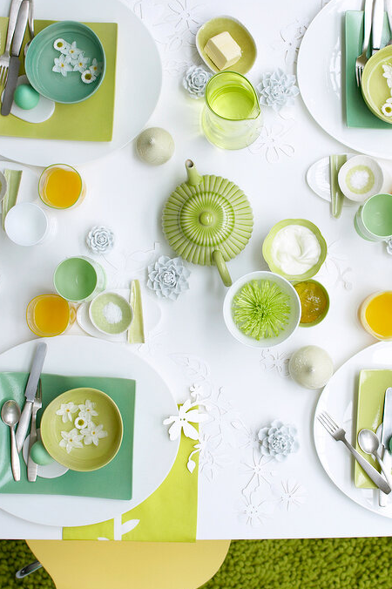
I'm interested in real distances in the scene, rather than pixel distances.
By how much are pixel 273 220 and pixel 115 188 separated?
27 centimetres

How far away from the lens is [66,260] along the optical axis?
1.01m

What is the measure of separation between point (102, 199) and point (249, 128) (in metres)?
0.27

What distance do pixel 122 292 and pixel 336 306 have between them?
347 millimetres

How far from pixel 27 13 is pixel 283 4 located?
42cm

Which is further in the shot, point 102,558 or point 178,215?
point 102,558

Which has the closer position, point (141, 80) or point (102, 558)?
point (141, 80)

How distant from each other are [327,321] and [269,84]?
0.39m

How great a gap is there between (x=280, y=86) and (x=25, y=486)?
75cm

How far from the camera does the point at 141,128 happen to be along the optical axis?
1021 mm

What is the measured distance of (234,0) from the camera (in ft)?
3.34

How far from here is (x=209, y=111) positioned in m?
0.95

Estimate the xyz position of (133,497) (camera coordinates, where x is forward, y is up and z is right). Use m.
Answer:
(1.00, -0.31, -0.10)

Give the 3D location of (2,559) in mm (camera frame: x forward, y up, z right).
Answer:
(1669, -671, -488)

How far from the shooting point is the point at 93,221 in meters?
1.04

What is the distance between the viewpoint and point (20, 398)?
103 centimetres

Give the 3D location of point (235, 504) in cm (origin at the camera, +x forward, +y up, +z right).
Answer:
(100, -33, 6)

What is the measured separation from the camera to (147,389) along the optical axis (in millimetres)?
1009

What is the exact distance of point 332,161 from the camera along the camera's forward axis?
998 mm

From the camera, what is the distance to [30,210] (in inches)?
40.5

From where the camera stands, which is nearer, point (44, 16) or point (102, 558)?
point (44, 16)
